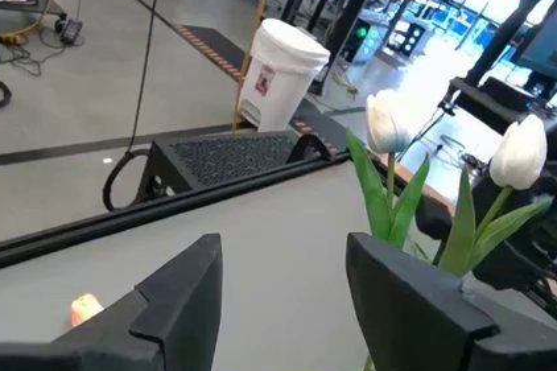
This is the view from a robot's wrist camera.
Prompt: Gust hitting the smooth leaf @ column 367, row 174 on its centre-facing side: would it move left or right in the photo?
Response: right

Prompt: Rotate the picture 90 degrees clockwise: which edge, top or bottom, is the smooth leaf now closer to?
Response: bottom

